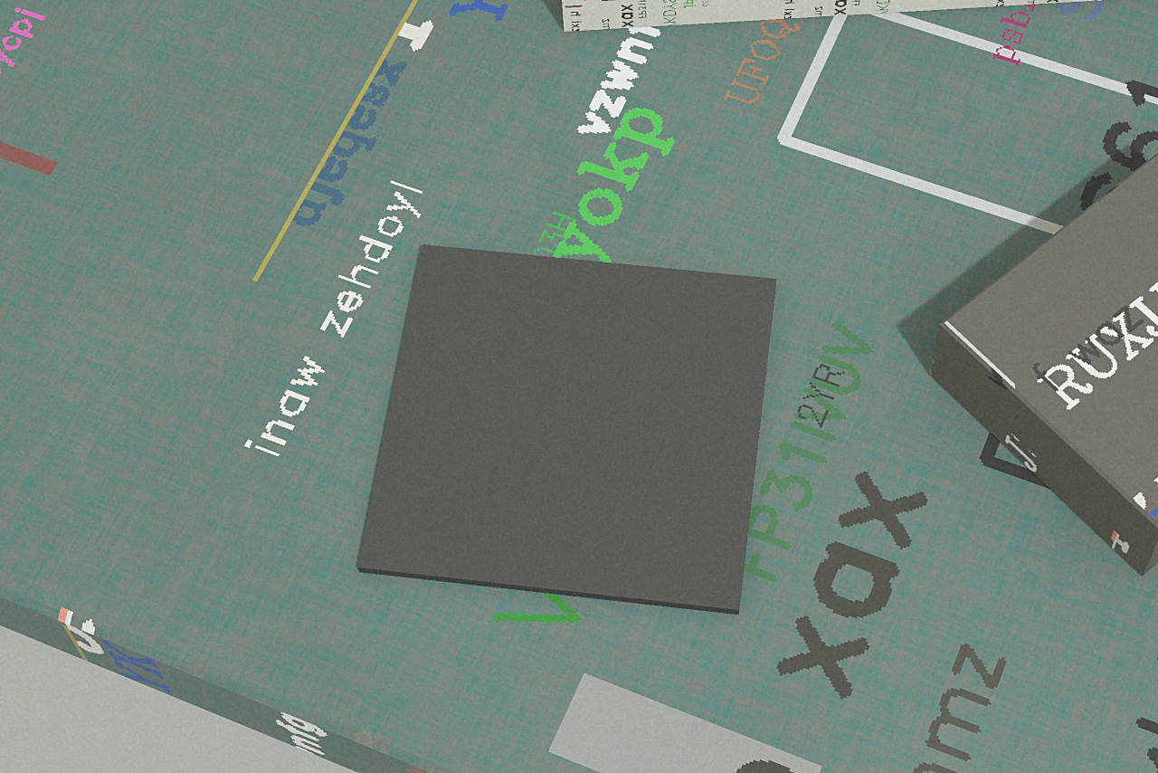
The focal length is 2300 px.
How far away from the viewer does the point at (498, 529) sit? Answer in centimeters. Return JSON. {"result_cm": 57.6}
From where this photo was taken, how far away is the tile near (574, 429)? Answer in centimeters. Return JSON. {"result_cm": 58.9}
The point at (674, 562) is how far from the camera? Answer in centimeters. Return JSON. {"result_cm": 57.0}
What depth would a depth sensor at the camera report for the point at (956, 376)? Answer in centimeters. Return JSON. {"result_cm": 58.3}
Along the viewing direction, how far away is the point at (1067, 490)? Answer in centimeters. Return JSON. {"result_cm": 57.1}
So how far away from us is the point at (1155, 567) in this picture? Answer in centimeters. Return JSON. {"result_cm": 56.8}
